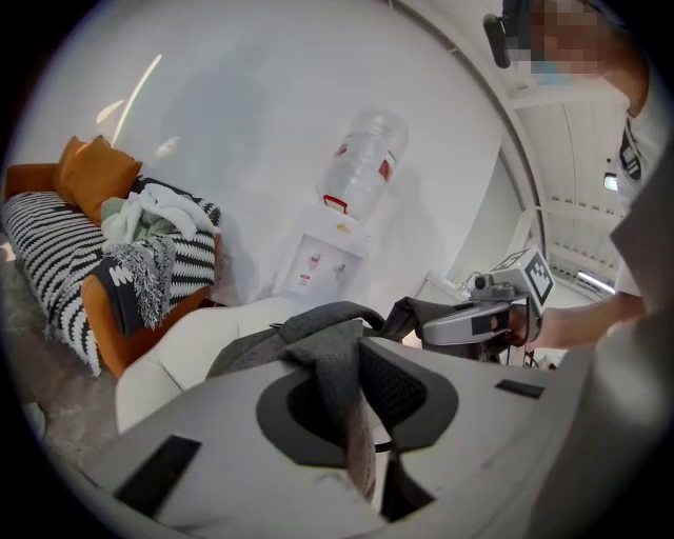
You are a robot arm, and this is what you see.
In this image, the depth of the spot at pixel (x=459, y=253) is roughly 1.240m.
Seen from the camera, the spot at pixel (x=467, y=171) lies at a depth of 0.951m.
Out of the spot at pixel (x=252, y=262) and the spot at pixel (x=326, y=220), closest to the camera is the spot at pixel (x=326, y=220).
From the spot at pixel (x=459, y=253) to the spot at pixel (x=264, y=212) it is 1.516m.
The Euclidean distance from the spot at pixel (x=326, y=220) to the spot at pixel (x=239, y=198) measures 0.510m.
